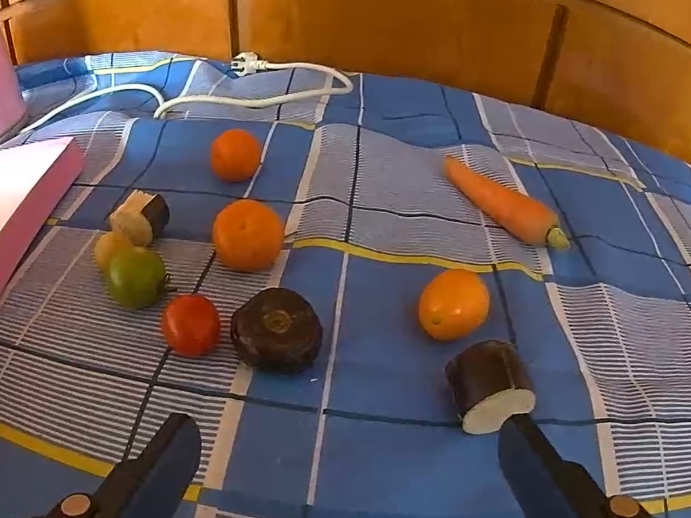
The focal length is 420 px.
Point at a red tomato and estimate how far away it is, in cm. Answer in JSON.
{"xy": [190, 321], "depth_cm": 18.4}
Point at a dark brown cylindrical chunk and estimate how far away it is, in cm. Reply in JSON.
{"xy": [489, 381], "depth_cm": 16.2}
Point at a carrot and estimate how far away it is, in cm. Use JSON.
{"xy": [516, 212], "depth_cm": 27.0}
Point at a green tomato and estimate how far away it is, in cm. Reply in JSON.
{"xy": [136, 272], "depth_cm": 19.8}
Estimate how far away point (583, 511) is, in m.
0.07
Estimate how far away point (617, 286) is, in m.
0.25
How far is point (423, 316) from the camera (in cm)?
20.4
